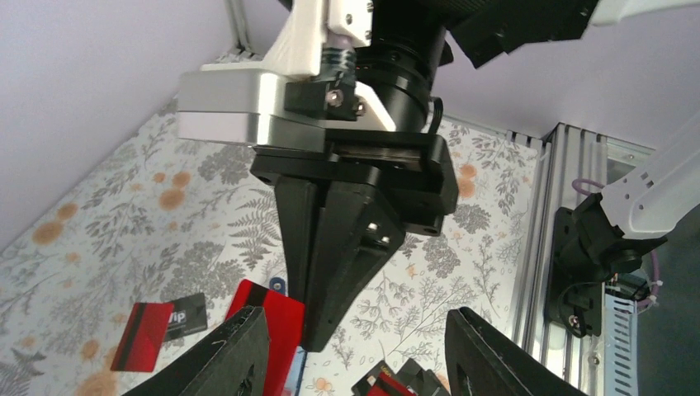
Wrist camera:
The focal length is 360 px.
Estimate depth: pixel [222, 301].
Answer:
49.0 centimeters
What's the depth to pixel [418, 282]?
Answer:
51.5 centimeters
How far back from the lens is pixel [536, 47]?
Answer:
61.4 centimeters
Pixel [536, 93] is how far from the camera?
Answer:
67.9 centimeters
